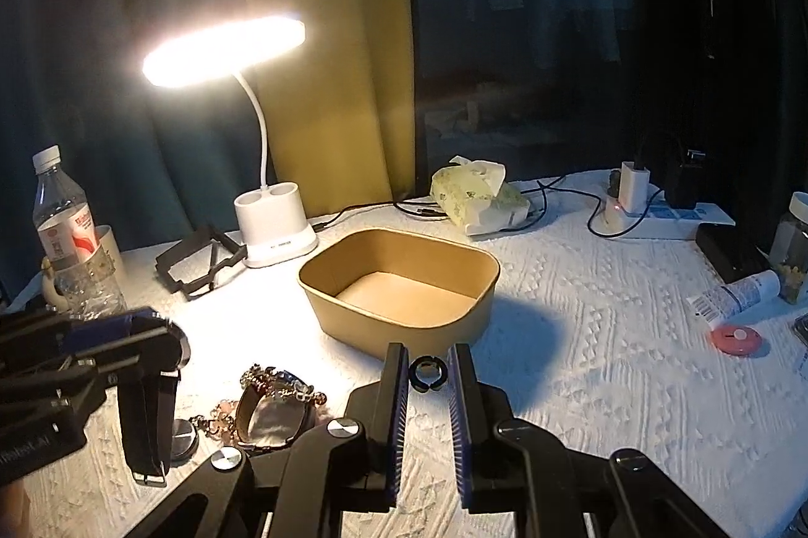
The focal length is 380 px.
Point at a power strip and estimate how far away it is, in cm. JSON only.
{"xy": [654, 215], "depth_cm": 42.0}
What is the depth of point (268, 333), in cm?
33.5
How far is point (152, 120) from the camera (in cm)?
41.5
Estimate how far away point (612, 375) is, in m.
0.257
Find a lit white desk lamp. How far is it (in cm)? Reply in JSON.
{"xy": [274, 220], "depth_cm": 46.7}
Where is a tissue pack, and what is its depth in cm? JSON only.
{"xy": [481, 196], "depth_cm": 44.5}
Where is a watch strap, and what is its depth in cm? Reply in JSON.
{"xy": [146, 425], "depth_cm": 13.1}
